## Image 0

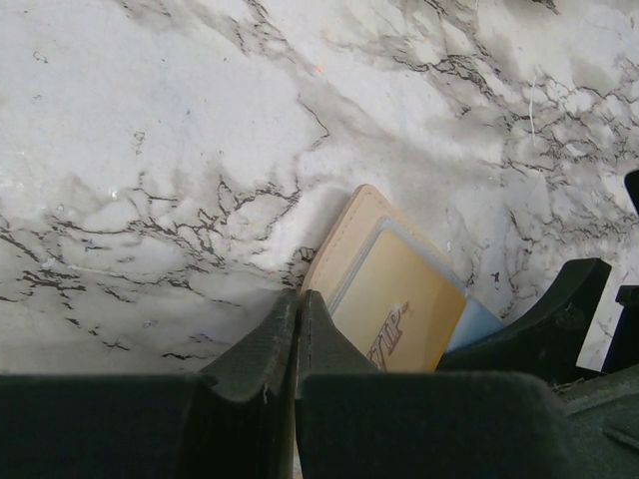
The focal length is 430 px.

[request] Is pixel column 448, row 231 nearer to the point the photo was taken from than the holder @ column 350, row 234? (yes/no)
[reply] No.
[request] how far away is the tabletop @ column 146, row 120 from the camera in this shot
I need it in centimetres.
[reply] About 13.1 cm.
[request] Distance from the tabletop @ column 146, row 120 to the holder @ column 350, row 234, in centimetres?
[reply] About 8.0 cm.
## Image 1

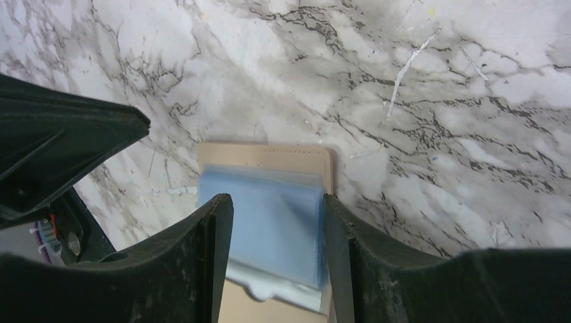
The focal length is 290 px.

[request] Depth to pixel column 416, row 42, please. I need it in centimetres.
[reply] About 13.3 cm.
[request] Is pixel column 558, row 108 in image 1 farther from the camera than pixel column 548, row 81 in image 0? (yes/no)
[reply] No.
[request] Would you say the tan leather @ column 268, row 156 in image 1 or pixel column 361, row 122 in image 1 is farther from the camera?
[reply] The tan leather @ column 268, row 156 in image 1.
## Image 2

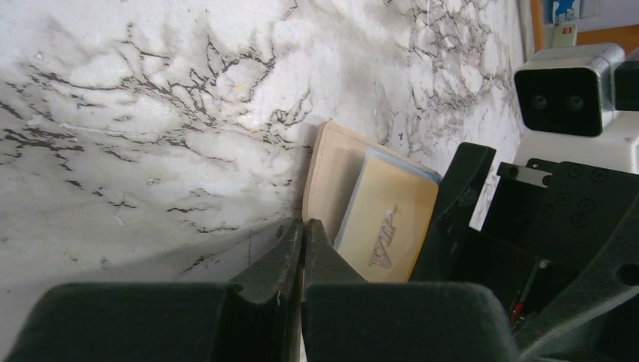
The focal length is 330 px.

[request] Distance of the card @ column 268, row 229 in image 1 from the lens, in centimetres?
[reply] About 17.7 cm.
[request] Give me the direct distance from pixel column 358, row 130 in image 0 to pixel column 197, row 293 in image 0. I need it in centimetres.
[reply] About 9.0 cm.
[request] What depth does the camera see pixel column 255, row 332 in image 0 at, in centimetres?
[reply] About 10.1 cm.
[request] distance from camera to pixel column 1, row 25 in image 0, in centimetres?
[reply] About 11.3 cm.
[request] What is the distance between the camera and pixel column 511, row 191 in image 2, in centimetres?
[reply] About 19.5 cm.
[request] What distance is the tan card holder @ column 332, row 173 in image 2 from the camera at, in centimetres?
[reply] About 15.8 cm.
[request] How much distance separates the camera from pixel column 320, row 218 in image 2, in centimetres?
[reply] About 15.5 cm.
